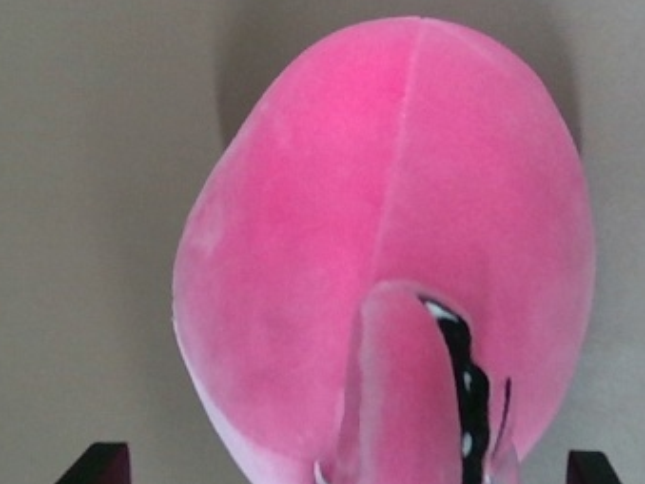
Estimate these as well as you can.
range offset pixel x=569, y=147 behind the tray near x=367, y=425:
Not found
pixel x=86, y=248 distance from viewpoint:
387 millimetres
